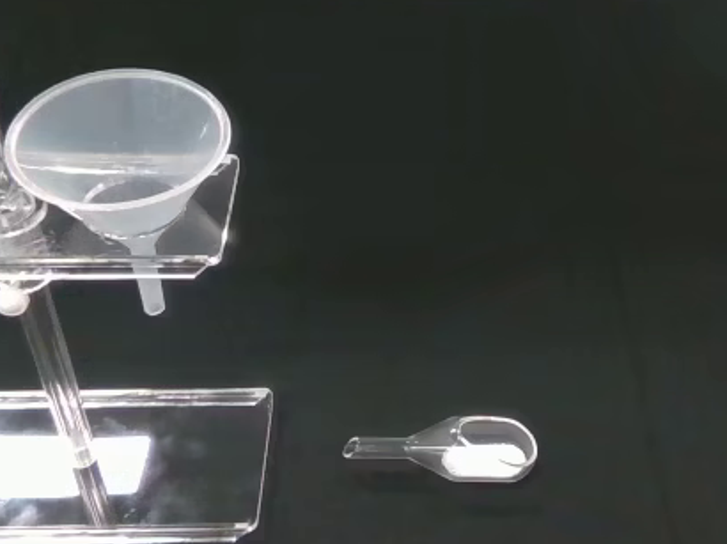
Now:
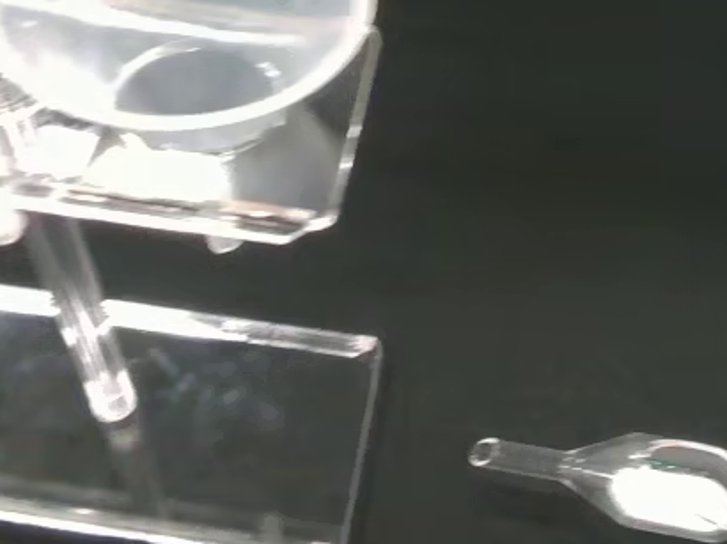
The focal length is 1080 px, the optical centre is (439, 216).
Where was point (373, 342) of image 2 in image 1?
[266, 391]
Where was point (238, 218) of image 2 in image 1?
[161, 266]
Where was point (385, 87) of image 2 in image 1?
[258, 222]
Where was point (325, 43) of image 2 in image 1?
[205, 161]
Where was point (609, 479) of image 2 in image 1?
[438, 451]
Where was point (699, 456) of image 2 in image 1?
[495, 425]
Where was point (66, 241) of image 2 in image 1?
[50, 329]
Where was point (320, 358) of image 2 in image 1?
[228, 409]
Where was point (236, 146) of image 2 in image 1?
[157, 228]
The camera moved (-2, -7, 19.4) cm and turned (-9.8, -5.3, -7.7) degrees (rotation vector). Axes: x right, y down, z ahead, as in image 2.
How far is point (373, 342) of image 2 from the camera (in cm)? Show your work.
Match in image 1: (266, 391)
Lens distortion: small
With the camera's turn undone = (266, 391) rotated by (9.8, 5.3, 7.7) degrees = (359, 187)
Parallax in y = 187 - 342 = -155 px
Pixels from centre = 187 - 216 = -29 px
Depth = (focal length × move down - pixels from centre × move ahead) / parallax = (1080 × (-7) - (-29) × 19.4) / (-155) = (-7560 - (-562.6)) / (-155) = -6997.4 / (-155) = 45.1 cm
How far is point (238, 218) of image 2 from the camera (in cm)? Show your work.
Match in image 1: (161, 266)
Lens distortion: small
With the camera's turn undone = (161, 266) rotated by (9.8, 5.3, 7.7) degrees = (271, 51)
Parallax in y = 51 - 218 = -167 px
Pixels from centre = 51 - 216 = -165 px
Depth = (focal length × move down - pixels from centre × move ahead) / parallax = (1080 × (-7) - (-165) × 19.4) / (-167) = (-7560 - (-3201)) / (-167) = -4359 / (-167) = 26.1 cm
